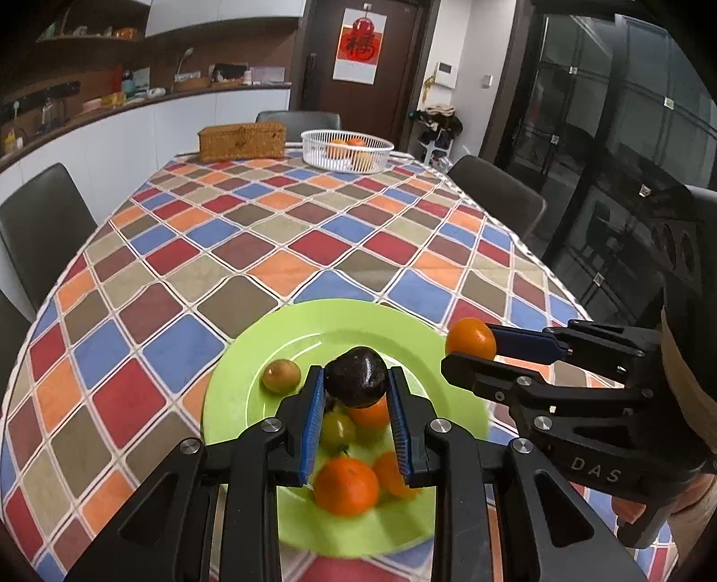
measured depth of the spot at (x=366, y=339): 254mm
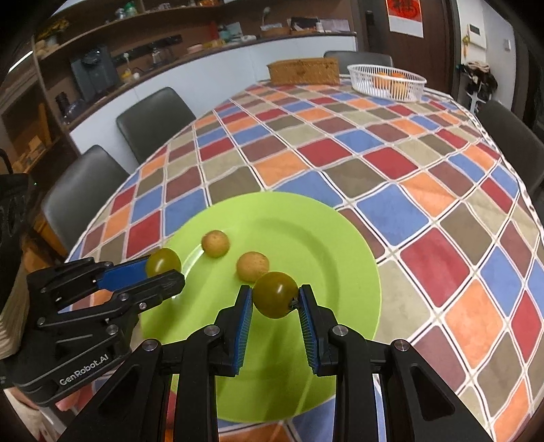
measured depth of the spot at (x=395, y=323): 141mm
